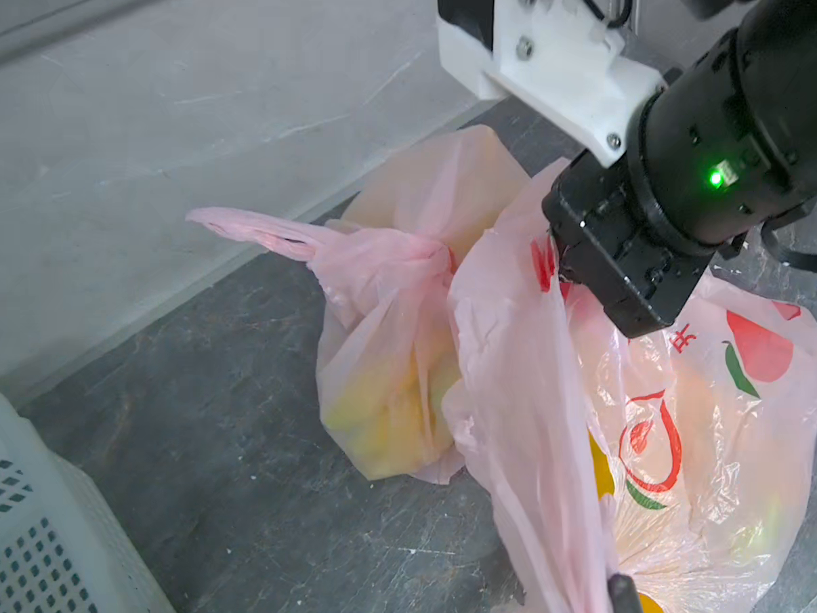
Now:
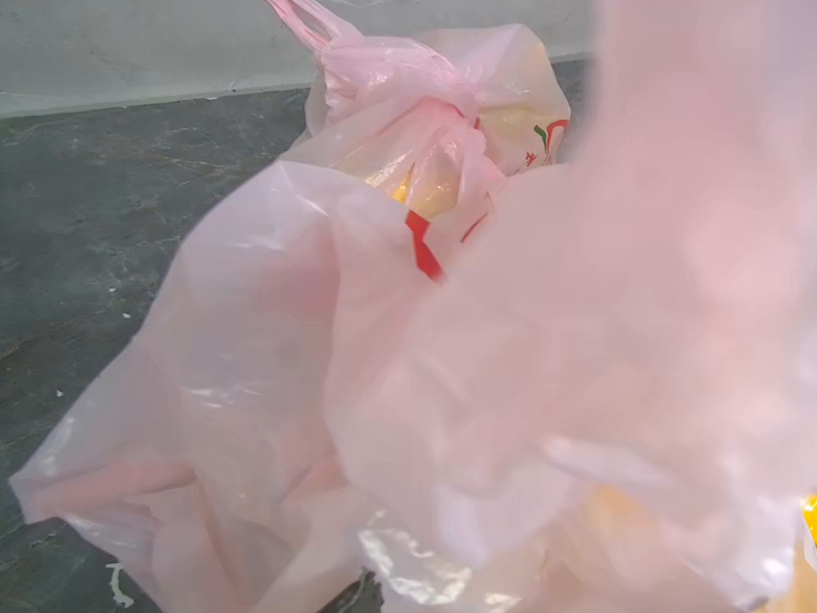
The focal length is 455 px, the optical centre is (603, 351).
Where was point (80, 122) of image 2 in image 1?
[187, 312]
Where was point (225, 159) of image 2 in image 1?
[287, 311]
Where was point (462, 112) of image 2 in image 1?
[435, 275]
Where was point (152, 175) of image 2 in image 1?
[242, 345]
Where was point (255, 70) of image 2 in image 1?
[291, 206]
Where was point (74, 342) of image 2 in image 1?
[228, 507]
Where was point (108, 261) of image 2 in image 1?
[232, 434]
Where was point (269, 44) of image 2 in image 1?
[294, 181]
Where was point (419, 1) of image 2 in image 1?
[403, 81]
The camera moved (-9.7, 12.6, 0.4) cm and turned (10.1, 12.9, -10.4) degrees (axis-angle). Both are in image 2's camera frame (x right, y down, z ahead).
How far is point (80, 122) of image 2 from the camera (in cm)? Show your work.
Match in image 1: (187, 312)
Lens distortion: small, but non-square pixels can throw off triangulation
Estimated depth ≈ 37.5 cm
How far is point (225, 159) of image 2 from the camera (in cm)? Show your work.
Match in image 1: (287, 311)
Lens distortion: small, but non-square pixels can throw off triangulation
Estimated depth ≈ 39.9 cm
